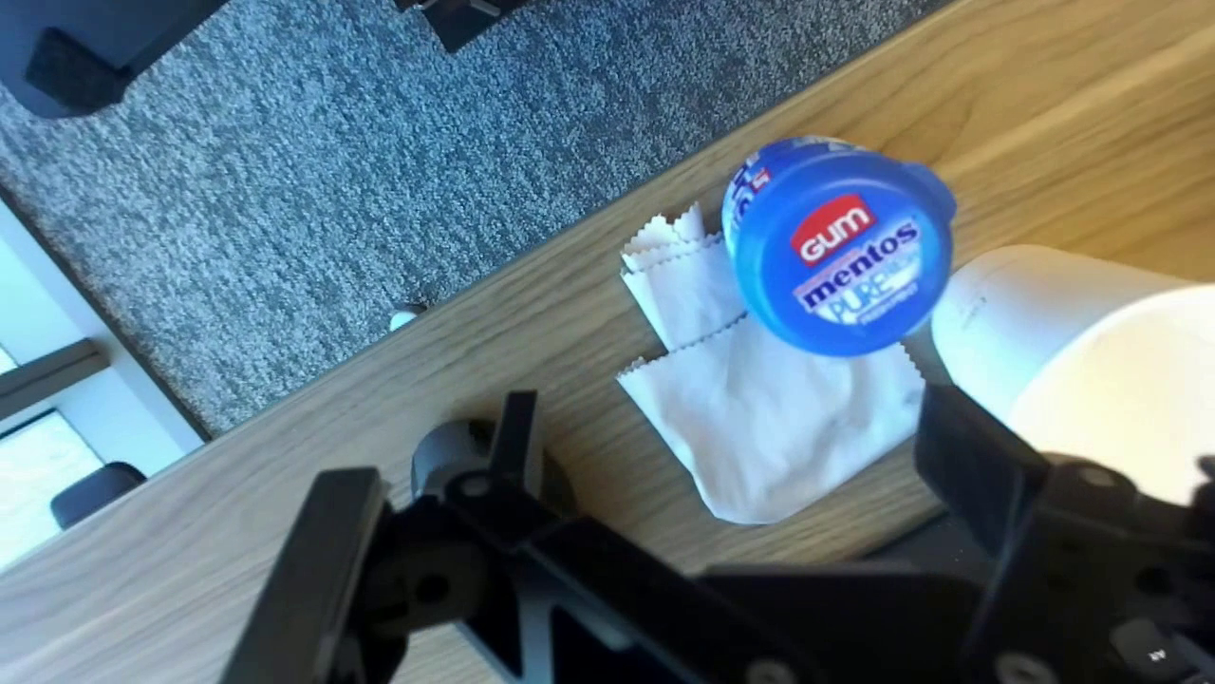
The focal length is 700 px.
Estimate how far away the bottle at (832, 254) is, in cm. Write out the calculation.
Real size ≈ 5.4 cm
Endpoints: (809, 353), (858, 148)
Size in pixels = √((858 − 809)² + (353 − 148)²) = 211 px
Depth = focal length × real size ÷ size in pixels = 700 × 5.4 ÷ 211 = 17.9 cm
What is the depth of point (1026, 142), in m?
0.250
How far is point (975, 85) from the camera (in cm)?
24.6
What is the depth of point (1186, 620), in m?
0.112
